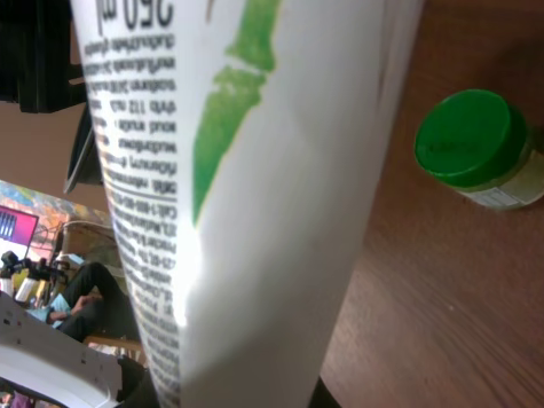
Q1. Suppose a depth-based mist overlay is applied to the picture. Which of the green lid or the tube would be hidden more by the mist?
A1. the green lid

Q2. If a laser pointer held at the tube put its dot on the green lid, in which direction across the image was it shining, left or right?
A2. right

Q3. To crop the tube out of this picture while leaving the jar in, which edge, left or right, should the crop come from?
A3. left

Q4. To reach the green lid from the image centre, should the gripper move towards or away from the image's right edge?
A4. towards

